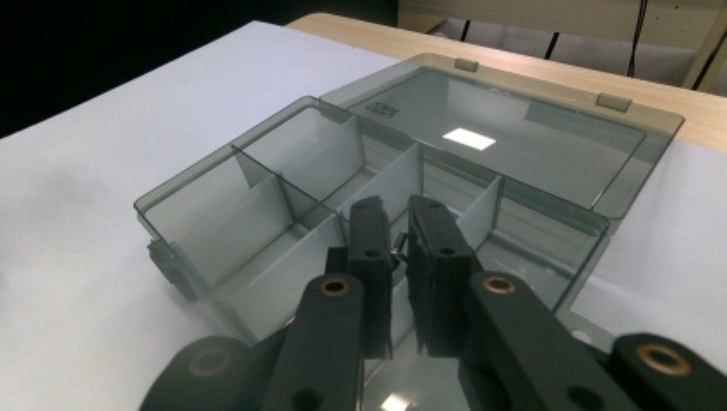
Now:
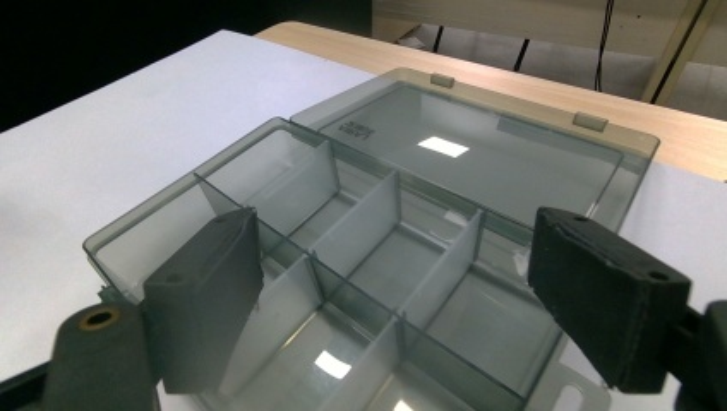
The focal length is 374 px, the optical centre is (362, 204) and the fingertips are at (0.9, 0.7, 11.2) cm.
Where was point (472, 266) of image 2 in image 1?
[490, 234]
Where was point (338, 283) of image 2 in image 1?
[362, 239]
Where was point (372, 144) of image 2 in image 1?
[397, 122]
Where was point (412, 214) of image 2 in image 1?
[434, 188]
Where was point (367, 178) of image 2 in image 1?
[392, 154]
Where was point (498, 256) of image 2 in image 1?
[515, 225]
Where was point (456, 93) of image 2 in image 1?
[481, 77]
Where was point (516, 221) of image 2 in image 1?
[534, 187]
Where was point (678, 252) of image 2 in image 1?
[695, 225]
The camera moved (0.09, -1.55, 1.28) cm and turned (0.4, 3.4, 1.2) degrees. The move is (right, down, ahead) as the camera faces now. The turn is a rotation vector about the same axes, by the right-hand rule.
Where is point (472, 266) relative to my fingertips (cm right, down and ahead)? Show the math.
In image 1: (490, 234)
Lens distortion: small
Without the rotation = (490, 234) rotated by (-0.4, -3.4, -1.2) degrees = (466, 234)
Disparity in y = 234 - 266 = -32 px
Pixels from centre = 234 - 204 = 30 px
Depth = (focal length * move down - pixels from centre * move ahead) / disparity = (374 * (-1.55) - 30 * 1.28) / (-32) = (-579.7 - 38.4) / (-32) = -618.1 / (-32) = 19.3 cm
Right of the camera = (x - centre x) * depth / focal length = (472 - 362) * 19.3 / 374 = 5.7 cm
Down from the camera = (y - centre y) * depth / focal length = (266 - 204) * 19.3 / 374 = 3.2 cm
Offset = (right, down, depth) - fingertips = (5.7, 3.2, 19.3) - (0.9, 0.7, 11.2) = (4.8, 2.5, 8.1) cm
Between the fingers? no
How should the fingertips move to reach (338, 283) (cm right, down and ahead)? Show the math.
In image 1: (362, 239)
Lens distortion: small
Without the rotation = (362, 239) rotated by (-0.4, -3.4, -1.2) degrees = (341, 242)
Disparity in y = 242 - 283 = -41 px
Pixels from centre = 242 - 204 = 38 px
Depth = (focal length * move down - pixels from centre * move ahead) / disparity = (374 * (-1.55) - 38 * 1.28) / (-41) = (-579.7 - 48.64) / (-41) = -628.34 / (-41) = 15.3 cm
Right of the camera = (x - centre x) * depth / focal length = (338 - 362) * 15.3 / 374 = -1.0 cm
Down from the camera = (y - centre y) * depth / focal length = (283 - 204) * 15.3 / 374 = 3.2 cm
Offset = (right, down, depth) - fingertips = (-1.0, 3.2, 15.3) - (0.9, 0.7, 11.2) = (-1.9, 2.5, 4.1) cm
Between the fingers? no
